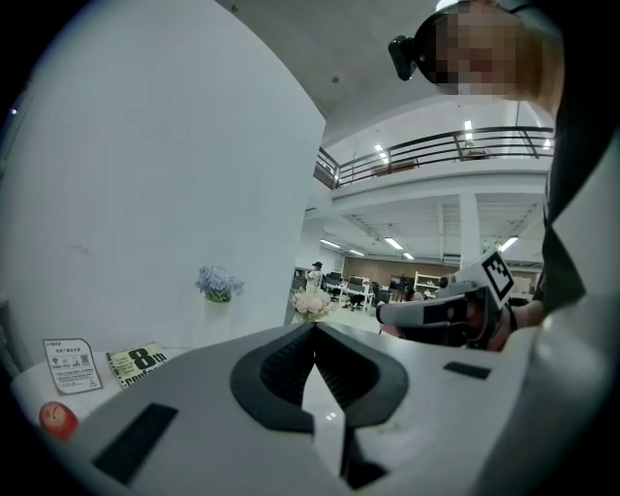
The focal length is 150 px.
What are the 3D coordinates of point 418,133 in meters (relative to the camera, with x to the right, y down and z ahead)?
(2.294, -2.471, 2.175)

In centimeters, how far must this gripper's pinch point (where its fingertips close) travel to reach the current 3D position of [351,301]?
555.3

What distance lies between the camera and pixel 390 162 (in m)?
2.494

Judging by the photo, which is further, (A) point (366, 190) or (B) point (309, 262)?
(B) point (309, 262)

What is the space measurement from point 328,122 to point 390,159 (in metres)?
1.962

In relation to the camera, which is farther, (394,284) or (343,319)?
(394,284)

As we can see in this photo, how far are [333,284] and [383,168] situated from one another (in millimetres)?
3912

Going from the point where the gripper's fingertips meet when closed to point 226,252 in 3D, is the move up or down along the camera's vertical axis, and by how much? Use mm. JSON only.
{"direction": "up", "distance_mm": 42}

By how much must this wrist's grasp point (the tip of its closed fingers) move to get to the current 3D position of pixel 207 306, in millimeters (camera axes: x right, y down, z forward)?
(-268, 93, 202)

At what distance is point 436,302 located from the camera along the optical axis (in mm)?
122

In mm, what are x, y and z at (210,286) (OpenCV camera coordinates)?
(-242, 91, 309)

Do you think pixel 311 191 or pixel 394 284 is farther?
pixel 394 284

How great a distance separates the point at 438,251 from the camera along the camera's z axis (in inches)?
159.46

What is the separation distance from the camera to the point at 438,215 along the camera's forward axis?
2.262m

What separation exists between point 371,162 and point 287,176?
10.011ft

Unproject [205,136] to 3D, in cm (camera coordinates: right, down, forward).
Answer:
(-38.0, -41.3, 38.3)

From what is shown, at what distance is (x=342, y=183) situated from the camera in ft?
10.936

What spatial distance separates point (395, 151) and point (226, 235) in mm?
3704

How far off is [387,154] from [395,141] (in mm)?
537

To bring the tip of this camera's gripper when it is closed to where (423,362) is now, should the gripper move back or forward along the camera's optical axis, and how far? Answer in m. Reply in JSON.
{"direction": "back", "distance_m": 0.070}

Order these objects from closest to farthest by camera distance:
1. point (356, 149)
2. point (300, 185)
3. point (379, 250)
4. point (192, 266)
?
point (192, 266) → point (300, 185) → point (356, 149) → point (379, 250)

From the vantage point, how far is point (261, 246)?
567 mm

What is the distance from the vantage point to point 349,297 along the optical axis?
522.5 centimetres

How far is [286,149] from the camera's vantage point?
2.034 ft

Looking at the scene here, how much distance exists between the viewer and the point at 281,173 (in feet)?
2.005

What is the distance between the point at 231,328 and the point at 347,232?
4317 mm

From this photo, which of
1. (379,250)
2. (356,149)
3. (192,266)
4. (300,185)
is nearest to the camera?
(192,266)
